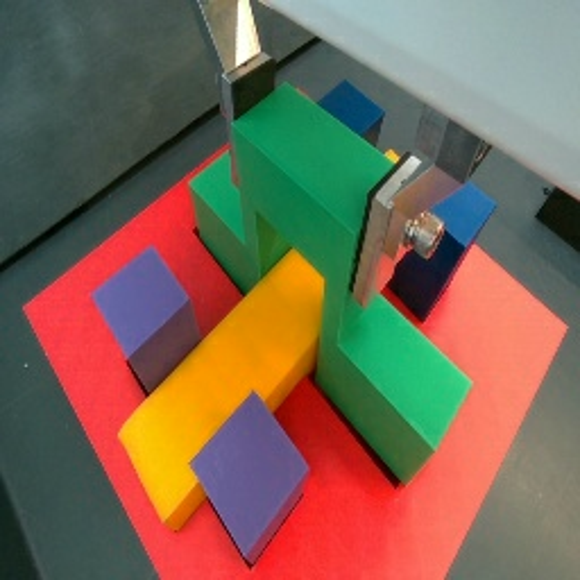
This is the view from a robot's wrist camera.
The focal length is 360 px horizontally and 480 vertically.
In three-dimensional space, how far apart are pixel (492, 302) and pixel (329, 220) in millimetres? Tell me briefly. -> I get 150 mm.
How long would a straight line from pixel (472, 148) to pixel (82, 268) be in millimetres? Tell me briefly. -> About 216 mm apart.
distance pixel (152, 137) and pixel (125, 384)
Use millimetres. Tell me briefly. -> Around 201 mm.
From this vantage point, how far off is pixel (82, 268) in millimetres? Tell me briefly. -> Roughly 218 mm.
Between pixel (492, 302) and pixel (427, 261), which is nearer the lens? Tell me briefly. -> pixel (427, 261)
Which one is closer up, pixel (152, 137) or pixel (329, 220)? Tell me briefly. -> Pixel (329, 220), it seems.
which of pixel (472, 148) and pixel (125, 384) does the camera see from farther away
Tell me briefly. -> It would be pixel (125, 384).
